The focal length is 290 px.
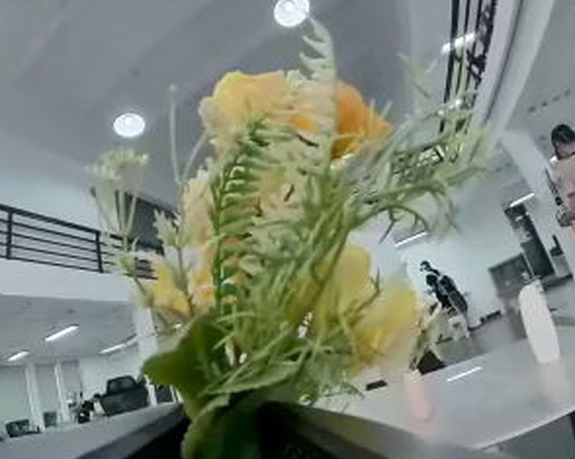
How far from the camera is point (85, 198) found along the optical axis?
4969mm

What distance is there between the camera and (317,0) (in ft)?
15.431

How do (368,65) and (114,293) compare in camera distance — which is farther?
(368,65)

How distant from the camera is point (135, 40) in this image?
160.75 inches

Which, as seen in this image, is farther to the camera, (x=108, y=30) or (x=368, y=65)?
(x=368, y=65)

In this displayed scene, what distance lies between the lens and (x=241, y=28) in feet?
15.607

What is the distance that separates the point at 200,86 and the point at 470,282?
6.738 metres

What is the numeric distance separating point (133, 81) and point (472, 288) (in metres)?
7.716

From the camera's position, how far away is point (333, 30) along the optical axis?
17.580ft

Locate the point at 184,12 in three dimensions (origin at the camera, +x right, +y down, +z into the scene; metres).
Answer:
(-1.530, -3.587, 4.083)

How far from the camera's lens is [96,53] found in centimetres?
391.2

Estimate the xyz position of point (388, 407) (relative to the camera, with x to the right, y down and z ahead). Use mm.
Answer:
(343, 564, 859)

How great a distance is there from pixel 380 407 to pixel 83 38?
5.722 m

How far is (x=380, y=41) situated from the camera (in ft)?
18.606

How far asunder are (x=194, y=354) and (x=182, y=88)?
628.9cm

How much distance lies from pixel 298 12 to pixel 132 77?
10.129 ft

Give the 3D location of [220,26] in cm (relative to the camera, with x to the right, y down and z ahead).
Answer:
(-105.0, -356.8, 455.7)

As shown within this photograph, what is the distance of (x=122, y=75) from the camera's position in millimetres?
4478

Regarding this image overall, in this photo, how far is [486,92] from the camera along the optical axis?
10.002 ft

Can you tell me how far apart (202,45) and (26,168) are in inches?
155.88
